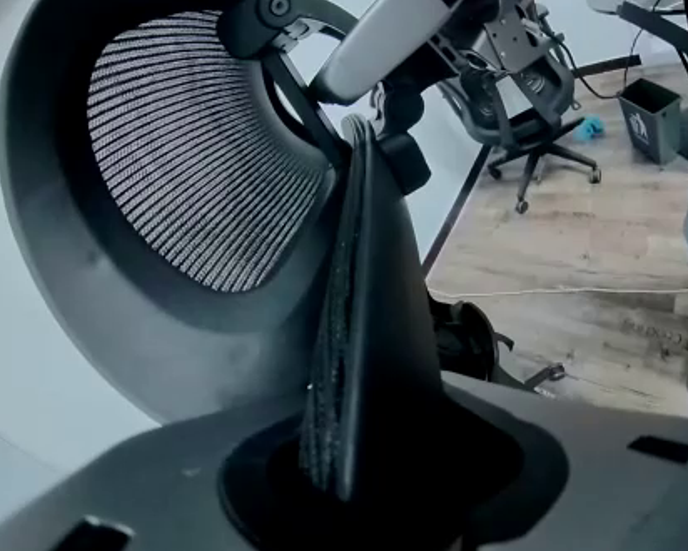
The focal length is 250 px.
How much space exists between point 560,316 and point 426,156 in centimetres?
100.2

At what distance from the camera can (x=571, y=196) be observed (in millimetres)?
807

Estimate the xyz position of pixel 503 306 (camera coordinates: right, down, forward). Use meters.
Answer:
(0.645, 0.139, 0.901)

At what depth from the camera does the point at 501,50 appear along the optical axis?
0.11m

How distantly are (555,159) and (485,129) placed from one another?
1.763ft

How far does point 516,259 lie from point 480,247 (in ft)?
0.72

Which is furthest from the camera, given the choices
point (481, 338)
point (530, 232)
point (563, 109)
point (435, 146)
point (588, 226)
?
point (435, 146)

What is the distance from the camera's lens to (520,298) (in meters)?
0.86

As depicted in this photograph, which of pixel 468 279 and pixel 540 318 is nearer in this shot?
pixel 540 318

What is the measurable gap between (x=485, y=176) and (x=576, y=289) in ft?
3.04

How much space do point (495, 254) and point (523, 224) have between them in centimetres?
20.2

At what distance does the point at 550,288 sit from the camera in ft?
2.52

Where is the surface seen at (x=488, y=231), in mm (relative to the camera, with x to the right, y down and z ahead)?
(728, -218, 1126)

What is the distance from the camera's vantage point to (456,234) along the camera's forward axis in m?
1.29

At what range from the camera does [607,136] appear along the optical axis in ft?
2.33

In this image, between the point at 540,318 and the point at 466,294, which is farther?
the point at 466,294

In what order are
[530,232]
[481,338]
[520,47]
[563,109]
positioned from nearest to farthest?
[520,47], [481,338], [563,109], [530,232]

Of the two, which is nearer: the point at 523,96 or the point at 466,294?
the point at 523,96

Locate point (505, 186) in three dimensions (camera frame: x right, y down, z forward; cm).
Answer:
(88.3, -49.0, 115.5)

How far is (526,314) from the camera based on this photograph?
2.648ft

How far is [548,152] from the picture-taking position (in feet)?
2.86

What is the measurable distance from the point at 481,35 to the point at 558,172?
1.28m

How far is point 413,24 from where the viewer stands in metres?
0.09
